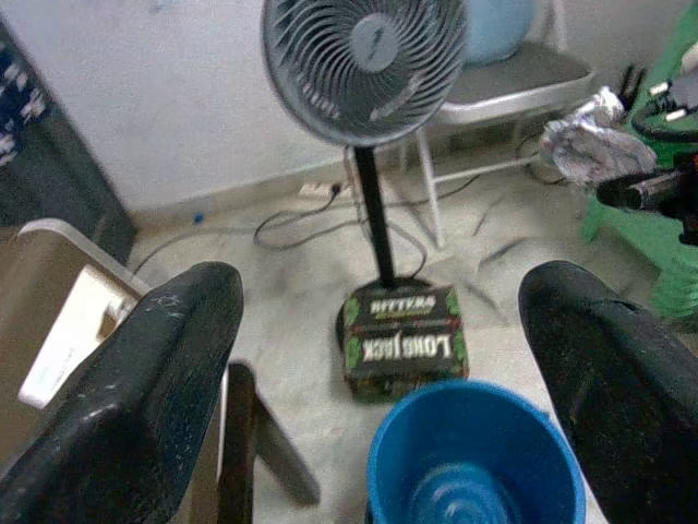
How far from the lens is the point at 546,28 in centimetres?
117.2

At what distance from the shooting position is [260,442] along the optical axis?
1.958ft

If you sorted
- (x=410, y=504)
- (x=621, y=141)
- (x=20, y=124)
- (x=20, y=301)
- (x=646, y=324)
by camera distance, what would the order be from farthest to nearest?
(x=20, y=124) > (x=410, y=504) > (x=621, y=141) > (x=20, y=301) > (x=646, y=324)

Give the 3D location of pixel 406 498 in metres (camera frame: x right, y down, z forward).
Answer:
(0.093, 0.396, 0.747)

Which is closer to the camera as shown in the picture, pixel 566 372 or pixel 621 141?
pixel 566 372

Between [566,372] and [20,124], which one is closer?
[566,372]

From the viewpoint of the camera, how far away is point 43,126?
1.07 m

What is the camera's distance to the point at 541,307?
9.1 cm

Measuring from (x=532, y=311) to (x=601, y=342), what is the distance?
2.5 cm

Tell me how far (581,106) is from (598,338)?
0.32 metres

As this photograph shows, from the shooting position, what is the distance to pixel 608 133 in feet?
1.03

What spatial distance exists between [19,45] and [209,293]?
4.428 ft

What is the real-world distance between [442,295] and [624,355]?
2.761ft

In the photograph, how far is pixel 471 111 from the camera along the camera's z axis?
0.97 meters

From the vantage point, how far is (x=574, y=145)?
337 mm

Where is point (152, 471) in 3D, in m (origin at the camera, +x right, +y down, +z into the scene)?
(-0.028, 0.029, 0.062)

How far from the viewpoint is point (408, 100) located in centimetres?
58.6

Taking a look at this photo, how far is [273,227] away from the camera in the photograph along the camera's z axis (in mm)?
1351

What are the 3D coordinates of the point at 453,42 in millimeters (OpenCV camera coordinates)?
(131, -284, 565)

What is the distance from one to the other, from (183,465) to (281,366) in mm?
966

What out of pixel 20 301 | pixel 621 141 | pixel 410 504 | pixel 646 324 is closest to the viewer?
pixel 646 324

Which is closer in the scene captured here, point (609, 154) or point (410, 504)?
point (609, 154)
